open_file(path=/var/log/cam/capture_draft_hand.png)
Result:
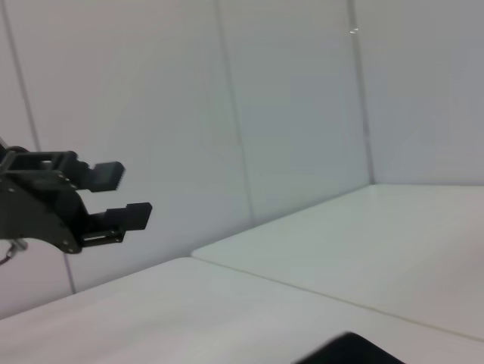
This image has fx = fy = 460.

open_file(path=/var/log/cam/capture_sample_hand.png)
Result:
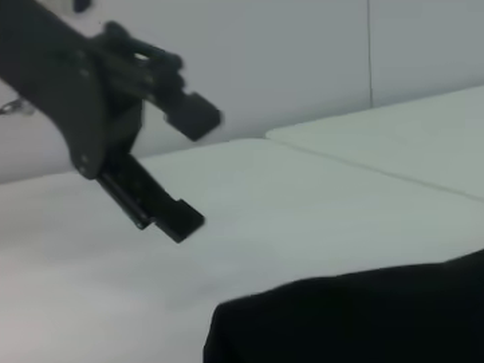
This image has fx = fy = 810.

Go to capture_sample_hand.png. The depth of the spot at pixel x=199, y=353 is 41 cm.
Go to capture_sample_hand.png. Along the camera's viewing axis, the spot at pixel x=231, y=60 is 89 cm out.
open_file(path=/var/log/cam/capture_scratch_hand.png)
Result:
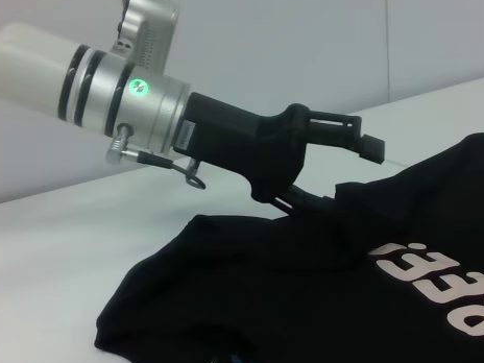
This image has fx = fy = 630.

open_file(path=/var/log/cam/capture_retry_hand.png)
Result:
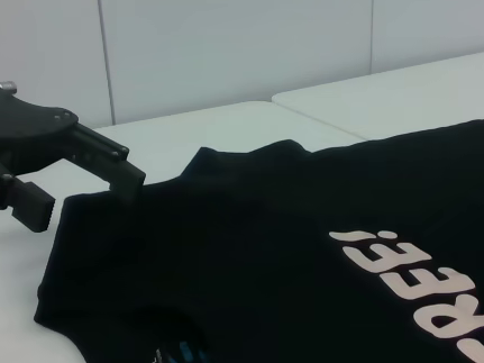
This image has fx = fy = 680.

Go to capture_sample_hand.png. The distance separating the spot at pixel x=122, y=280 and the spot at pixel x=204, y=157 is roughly 32 cm.
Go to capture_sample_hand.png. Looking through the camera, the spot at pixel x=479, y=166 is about 71 cm away.
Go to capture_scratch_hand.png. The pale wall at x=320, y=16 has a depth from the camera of 88 cm.
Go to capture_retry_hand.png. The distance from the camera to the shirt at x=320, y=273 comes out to 45 cm.
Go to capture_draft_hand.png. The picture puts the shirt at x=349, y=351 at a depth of 43 cm.
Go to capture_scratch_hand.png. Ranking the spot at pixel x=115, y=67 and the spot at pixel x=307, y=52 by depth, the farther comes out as the spot at pixel x=307, y=52.
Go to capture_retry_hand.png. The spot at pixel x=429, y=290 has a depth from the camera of 42 cm.
